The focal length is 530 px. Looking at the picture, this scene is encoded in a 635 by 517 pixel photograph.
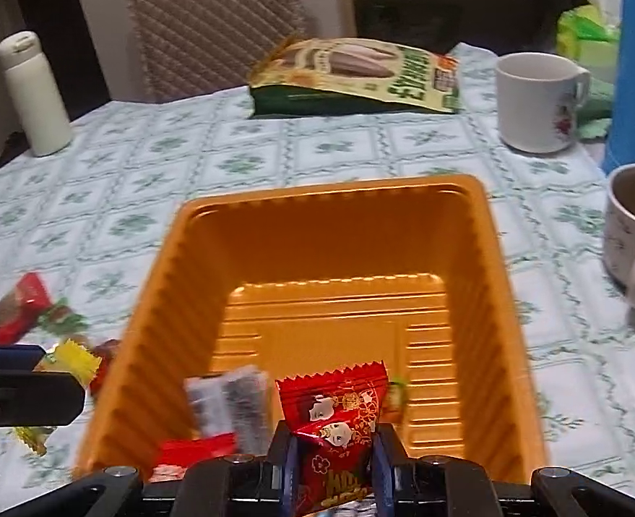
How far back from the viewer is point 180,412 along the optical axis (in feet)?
0.978

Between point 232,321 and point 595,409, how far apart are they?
0.244 metres

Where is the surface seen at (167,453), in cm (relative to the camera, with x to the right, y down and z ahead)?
(-8.0, 10.1, 26.4)

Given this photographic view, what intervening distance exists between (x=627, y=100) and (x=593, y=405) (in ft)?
0.888

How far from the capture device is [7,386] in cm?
13.7

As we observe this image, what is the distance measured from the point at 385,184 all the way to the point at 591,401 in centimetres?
19.3

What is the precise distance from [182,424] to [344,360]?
0.107m

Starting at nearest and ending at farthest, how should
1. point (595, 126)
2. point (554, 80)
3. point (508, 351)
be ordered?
point (508, 351) < point (554, 80) < point (595, 126)

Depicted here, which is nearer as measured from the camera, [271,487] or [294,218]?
[271,487]

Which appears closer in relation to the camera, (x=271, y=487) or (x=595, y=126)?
(x=271, y=487)

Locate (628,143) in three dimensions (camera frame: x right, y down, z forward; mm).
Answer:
(265, -104, 403)

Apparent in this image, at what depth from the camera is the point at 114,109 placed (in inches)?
32.23

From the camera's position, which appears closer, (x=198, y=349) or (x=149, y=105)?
(x=198, y=349)

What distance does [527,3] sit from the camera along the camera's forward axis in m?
1.334

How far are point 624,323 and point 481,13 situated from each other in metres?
1.344

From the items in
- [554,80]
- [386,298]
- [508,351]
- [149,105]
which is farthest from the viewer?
[149,105]

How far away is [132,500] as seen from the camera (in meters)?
0.079

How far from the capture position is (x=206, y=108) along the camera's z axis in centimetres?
71.6

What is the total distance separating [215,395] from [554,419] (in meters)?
0.192

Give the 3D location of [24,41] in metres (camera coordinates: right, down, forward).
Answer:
(-0.403, -0.307, 0.624)

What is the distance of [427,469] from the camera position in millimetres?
94

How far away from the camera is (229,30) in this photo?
4.033 feet

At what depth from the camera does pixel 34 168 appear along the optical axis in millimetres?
687
